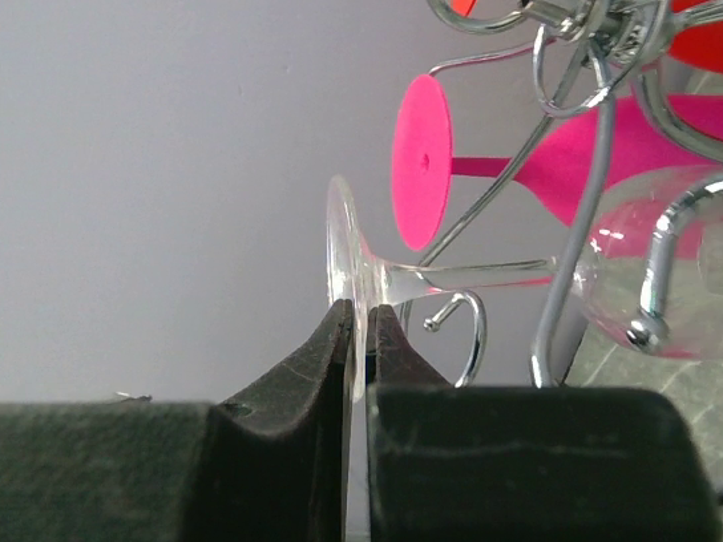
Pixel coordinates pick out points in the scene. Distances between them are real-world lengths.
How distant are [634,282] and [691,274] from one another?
0.016 m

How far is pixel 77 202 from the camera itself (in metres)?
0.545

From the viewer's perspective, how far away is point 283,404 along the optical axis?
3.13 inches

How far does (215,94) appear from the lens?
0.523m

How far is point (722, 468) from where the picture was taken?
0.415 metres

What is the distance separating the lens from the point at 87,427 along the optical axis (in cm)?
3.4

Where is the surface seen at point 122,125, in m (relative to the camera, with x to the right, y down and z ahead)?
(-0.237, -0.145, 0.523)

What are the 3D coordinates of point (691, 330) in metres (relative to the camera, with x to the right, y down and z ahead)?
(0.106, 0.019, 0.163)

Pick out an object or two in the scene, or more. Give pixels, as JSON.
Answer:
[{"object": "clear wine glass", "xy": [481, 272]}]

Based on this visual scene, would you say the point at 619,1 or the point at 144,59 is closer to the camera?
the point at 619,1

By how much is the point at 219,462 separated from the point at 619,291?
0.520ft

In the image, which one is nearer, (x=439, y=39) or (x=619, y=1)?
(x=619, y=1)

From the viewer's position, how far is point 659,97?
0.162 m

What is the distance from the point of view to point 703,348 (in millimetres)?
168

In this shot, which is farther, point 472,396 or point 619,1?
point 619,1

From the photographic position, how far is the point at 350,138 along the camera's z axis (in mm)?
554

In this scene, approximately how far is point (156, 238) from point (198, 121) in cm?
13.4

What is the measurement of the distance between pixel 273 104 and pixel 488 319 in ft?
1.187
